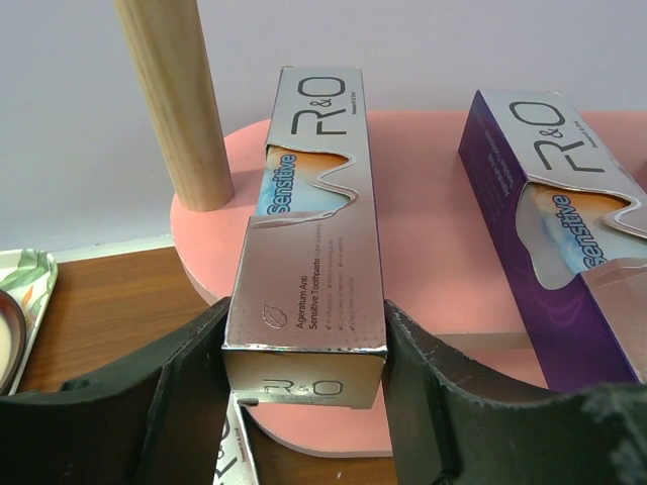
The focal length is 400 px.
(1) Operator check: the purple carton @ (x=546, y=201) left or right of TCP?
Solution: Right
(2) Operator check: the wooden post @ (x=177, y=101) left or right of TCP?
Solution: Left
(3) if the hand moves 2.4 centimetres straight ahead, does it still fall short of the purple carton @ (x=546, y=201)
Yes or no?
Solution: Yes
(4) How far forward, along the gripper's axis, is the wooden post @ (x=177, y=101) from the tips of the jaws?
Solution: 7.2 centimetres
